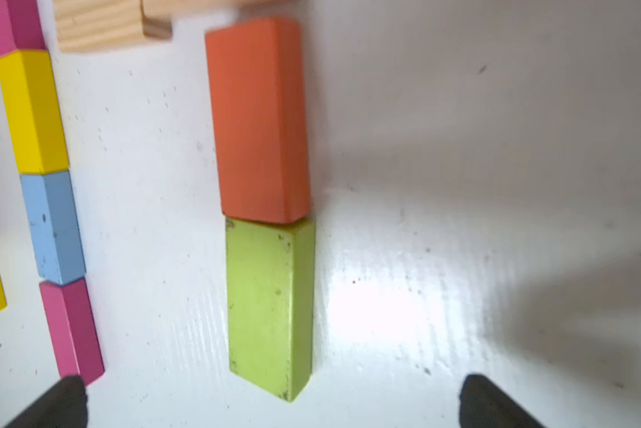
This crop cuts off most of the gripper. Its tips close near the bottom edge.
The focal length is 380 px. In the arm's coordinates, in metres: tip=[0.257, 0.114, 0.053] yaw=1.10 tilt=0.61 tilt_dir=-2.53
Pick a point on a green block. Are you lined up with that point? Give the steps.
Green block: at (269, 305)
Where the gripper would land, going straight down: (343, 312)
Gap right in the image ≈ -0.021 m
Gap up in the image ≈ 0.003 m
Image right, in the arm's axes = (cos(yaw), sin(yaw)) = (cos(1.10), sin(1.10)) = (0.454, 0.891)
Image up, in the arm's axes = (-sin(yaw), cos(yaw)) = (-0.891, 0.454)
Move = gap right × image right + gap up × image up = -0.021 × (0.454, 0.891) + 0.003 × (-0.891, 0.454) = (-0.012, -0.017) m
Target = tip + move = (0.257, 0.114) + (-0.012, -0.017) = (0.245, 0.097) m
Distance to move = √((-0.012)² + (-0.017)²) = 0.021 m
Lined up (within 0.02 m)? 0.021 ≥ 0.02, so no
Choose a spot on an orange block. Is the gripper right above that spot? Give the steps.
Orange block: at (260, 116)
Where the gripper would land, going straight down: (343, 312)
Gap right in the image ≈ -0.024 m
Gap up in the image ≈ 0.065 m
Image right, in the arm's axes = (cos(yaw), sin(yaw)) = (cos(1.10), sin(1.10)) = (0.454, 0.891)
Image up, in the arm's axes = (-sin(yaw), cos(yaw)) = (-0.891, 0.454)
Move = gap right × image right + gap up × image up = -0.024 × (0.454, 0.891) + 0.065 × (-0.891, 0.454) = (-0.069, 0.008) m
Target = tip + move = (0.257, 0.114) + (-0.069, 0.008) = (0.188, 0.122) m
Distance to move = √((-0.069)² + 0.008²) = 0.069 m
Lined up (within 0.02 m)? 0.069 ≥ 0.02, so no
